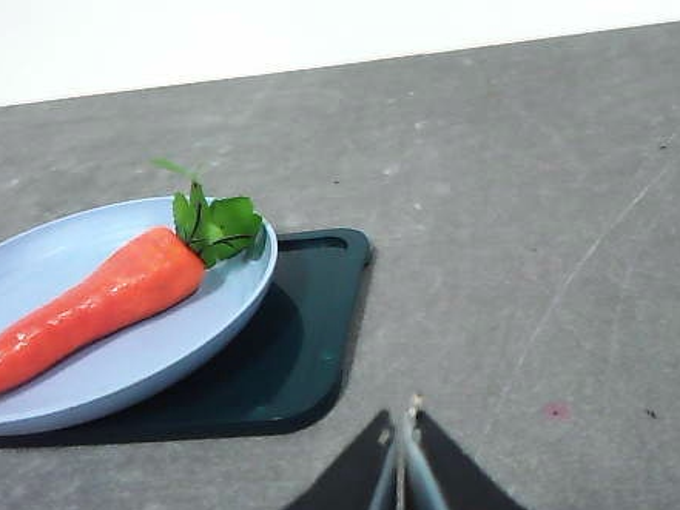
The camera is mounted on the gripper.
Depth of pixel x=338, y=181 from the viewer? In inches, please.
19.7 in
how far between pixel x=338, y=181 and pixel x=208, y=435
In inches, please.
9.6 in
What's the camera depth reading for pixel x=579, y=271? In inches, please.
13.8 in
Is pixel x=208, y=435 less than 21 in out from the lens?
yes
How far away does pixel x=386, y=438 sit from the point where this was shot? In inches, please.
4.4 in
How far is pixel x=319, y=173 from where the picture was taken? In inches, please.
20.3 in
Can you tell me whether pixel x=34, y=293 or pixel x=77, y=19 is closer to the camera?
pixel x=34, y=293
